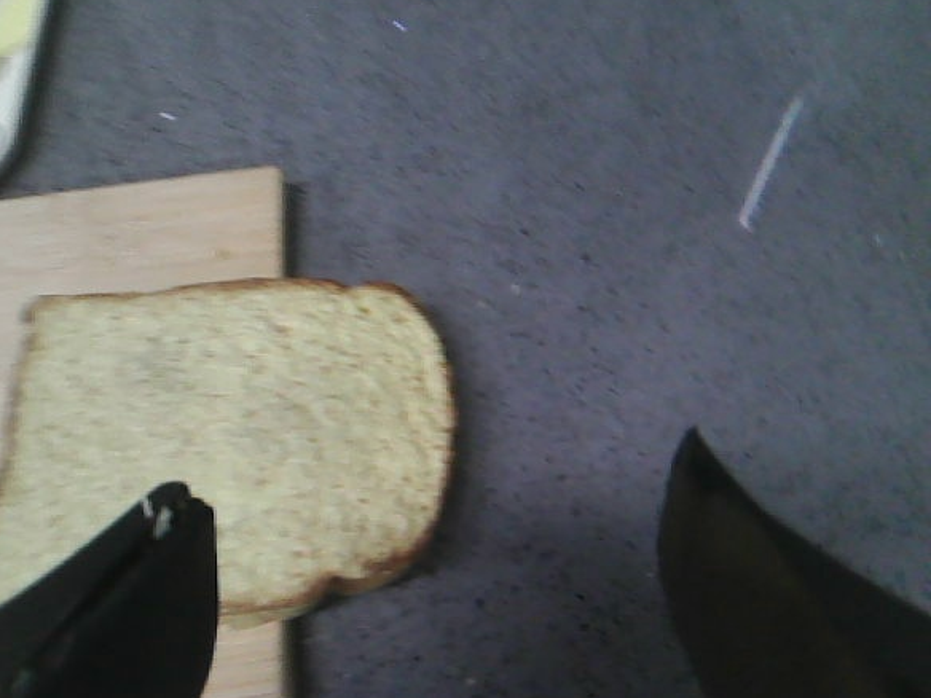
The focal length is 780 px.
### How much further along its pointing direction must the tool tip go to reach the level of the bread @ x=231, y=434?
4.9 in

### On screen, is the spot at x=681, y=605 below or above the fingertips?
below

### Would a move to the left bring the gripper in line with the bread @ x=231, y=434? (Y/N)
Y

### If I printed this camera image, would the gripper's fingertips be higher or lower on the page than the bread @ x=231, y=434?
lower

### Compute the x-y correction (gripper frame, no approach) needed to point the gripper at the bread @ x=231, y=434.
left: 2.5 in / down: 2.1 in

